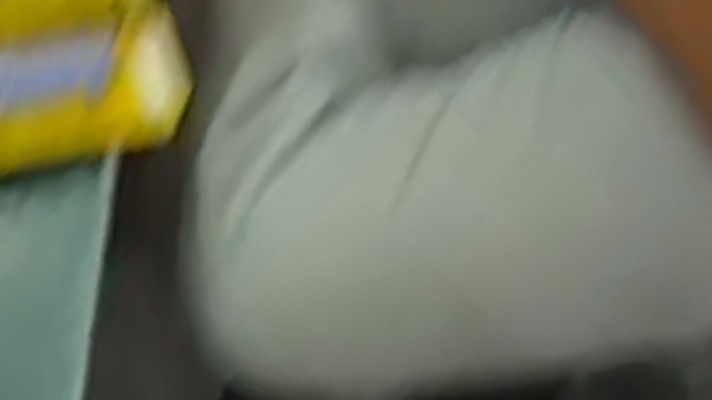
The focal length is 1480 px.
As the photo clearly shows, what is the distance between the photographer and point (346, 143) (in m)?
0.681

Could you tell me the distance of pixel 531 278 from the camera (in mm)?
695

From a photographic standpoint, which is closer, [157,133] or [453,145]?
[157,133]

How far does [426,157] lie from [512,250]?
6.3 cm

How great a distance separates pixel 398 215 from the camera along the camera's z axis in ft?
2.276

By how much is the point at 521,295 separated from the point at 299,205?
0.113 m

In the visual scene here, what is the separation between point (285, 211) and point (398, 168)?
0.068m

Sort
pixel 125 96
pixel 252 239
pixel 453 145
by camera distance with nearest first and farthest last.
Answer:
pixel 125 96 < pixel 453 145 < pixel 252 239

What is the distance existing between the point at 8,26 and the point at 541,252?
27.2cm

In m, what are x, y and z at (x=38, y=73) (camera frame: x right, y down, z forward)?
(-0.115, -0.046, 0.531)

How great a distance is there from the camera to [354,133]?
0.676 metres

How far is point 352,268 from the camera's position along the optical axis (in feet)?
2.366

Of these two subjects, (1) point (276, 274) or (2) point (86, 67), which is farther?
(1) point (276, 274)

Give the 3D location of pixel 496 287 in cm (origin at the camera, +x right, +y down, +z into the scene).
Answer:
(6.6, 4.1, 70.4)

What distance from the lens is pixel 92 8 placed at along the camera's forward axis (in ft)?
1.796

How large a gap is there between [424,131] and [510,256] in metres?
0.077

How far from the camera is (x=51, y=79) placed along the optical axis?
20.89 inches

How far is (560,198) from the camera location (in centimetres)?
67.3

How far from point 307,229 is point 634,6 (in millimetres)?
188

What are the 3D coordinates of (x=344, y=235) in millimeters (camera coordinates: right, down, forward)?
(-6, 17, 711)

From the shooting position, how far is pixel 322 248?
71.8 cm

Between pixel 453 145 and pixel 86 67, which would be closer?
pixel 86 67

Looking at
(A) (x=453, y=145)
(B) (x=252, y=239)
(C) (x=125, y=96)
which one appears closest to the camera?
(C) (x=125, y=96)
